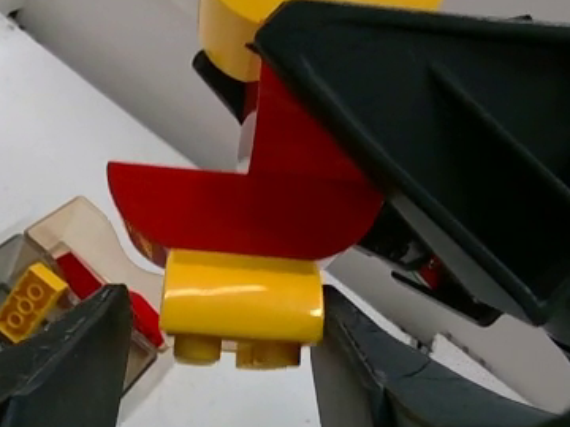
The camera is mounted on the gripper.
The 3D distance between the spot at (205, 0) and the spot at (219, 67) comes to 0.8 in.
In this photo, of the spot at (490, 59) and the spot at (205, 0), the more distant one is the spot at (205, 0).
The distance from the camera to the spot at (219, 67) is 7.0 in.
Between the spot at (399, 377) and the spot at (534, 342), the object deeper in the scene is the spot at (534, 342).
